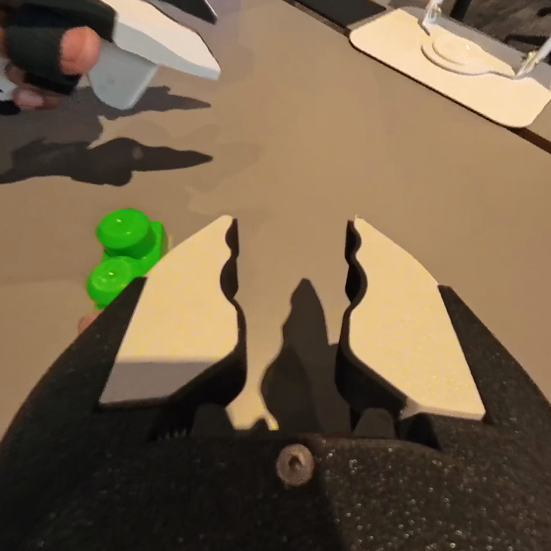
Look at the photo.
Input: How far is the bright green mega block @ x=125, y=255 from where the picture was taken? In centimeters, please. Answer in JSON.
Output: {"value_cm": 18}
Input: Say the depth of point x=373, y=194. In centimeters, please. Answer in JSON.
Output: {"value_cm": 24}
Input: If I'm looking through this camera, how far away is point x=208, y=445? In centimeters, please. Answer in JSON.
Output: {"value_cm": 6}
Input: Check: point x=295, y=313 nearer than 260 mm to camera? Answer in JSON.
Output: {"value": true}
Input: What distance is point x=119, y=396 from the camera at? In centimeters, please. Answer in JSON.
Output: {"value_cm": 7}
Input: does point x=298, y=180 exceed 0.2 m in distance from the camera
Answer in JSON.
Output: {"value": true}
